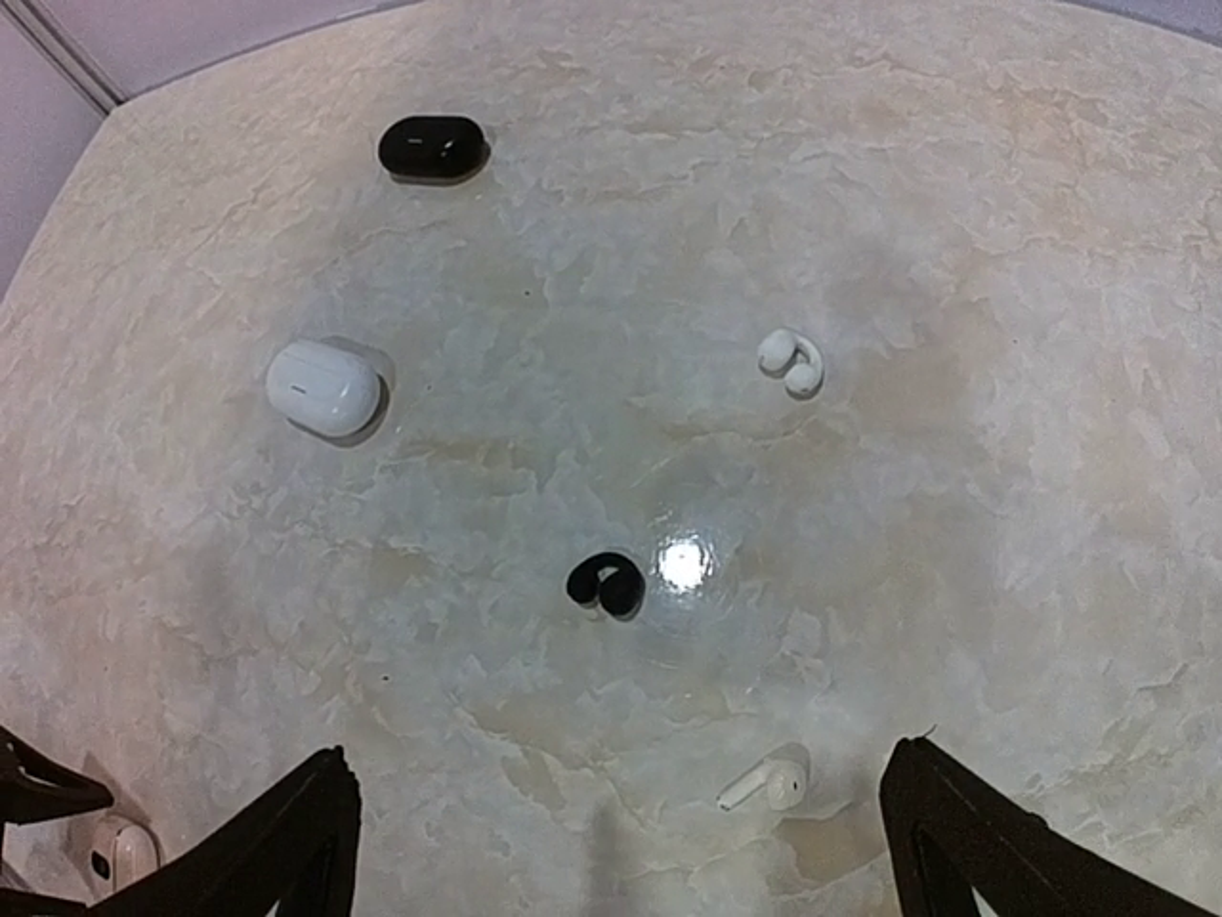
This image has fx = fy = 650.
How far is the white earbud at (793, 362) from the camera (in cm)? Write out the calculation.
Real span ≈ 2.8 cm
Edges: (766, 338), (820, 385)
Span in pixels = √((820 − 766)² + (385 − 338)²) = 72 px
Depth = focal length × real span ÷ span in pixels = 650 × 2.8 ÷ 72 = 25.3 cm
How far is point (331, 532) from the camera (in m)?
0.274
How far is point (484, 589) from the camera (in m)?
0.251
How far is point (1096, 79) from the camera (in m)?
0.282
